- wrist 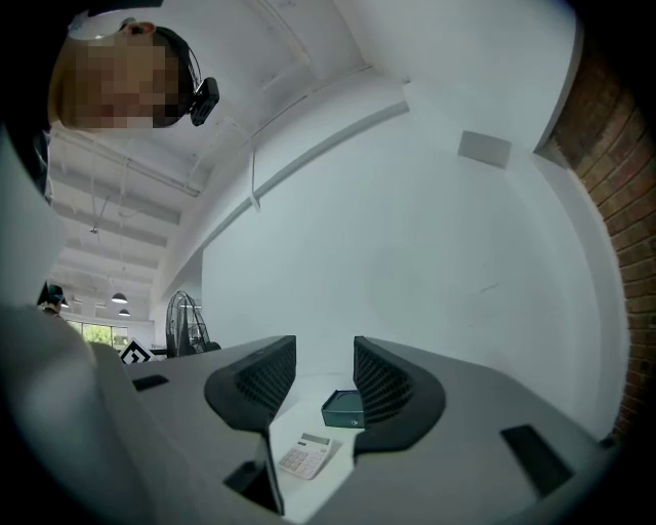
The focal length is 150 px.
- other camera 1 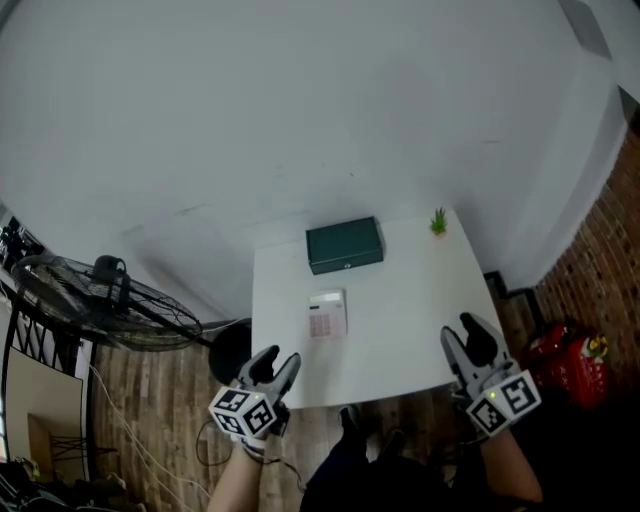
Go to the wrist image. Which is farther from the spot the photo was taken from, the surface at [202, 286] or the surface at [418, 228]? The farther one is the surface at [202, 286].
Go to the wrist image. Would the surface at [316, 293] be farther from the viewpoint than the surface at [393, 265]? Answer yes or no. yes
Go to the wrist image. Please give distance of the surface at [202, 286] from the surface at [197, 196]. ~191.6 centimeters
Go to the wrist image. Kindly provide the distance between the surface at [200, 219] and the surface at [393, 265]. My estimate is 245.8 centimeters.
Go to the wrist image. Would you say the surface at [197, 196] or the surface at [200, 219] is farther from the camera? The surface at [197, 196], it's more distant.
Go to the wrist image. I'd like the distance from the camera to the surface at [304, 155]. Maybe 98.6 centimeters.
